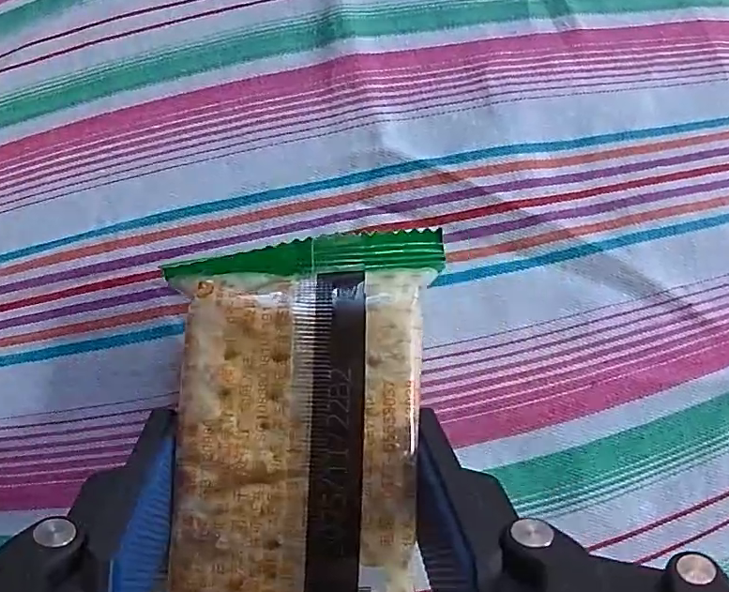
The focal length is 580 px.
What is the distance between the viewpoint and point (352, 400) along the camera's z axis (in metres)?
0.105

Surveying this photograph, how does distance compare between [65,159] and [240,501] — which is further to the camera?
[65,159]

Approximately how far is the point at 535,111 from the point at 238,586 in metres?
0.139

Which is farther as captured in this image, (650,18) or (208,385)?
(650,18)

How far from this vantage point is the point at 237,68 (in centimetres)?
15.6

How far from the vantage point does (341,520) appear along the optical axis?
0.320 feet

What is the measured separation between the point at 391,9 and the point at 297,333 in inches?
4.36

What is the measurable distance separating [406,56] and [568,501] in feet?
0.415

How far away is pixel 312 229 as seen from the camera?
14.3 centimetres

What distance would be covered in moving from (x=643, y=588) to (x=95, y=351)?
0.423 ft

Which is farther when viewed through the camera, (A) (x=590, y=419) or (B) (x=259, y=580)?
(A) (x=590, y=419)

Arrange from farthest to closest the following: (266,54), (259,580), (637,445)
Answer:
(266,54) > (637,445) > (259,580)

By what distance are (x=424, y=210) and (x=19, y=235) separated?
111mm

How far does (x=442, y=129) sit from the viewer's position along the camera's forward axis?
0.150 metres

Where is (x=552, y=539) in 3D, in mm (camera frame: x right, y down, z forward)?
(29, 36, 78)

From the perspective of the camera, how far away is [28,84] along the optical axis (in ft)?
0.505

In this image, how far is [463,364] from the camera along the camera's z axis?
5.27 inches

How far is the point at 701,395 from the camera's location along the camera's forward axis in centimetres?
13.1

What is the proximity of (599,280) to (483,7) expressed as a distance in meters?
0.092

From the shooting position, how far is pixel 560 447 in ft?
0.420

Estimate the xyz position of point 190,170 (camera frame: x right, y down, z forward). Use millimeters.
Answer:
(-46, -34, 146)

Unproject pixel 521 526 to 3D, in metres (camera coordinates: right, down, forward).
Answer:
(0.024, 0.035, 0.080)

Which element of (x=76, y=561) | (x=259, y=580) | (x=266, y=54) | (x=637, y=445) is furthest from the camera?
(x=266, y=54)
